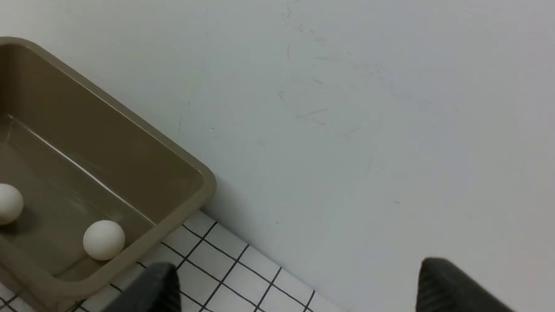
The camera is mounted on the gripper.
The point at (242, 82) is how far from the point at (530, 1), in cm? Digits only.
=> 28.3
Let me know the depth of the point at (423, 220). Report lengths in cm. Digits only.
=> 57.3
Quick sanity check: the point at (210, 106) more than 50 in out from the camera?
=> No
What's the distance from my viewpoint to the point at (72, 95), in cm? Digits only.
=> 63.9
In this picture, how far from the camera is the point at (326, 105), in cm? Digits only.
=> 56.3
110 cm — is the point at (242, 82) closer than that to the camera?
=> Yes
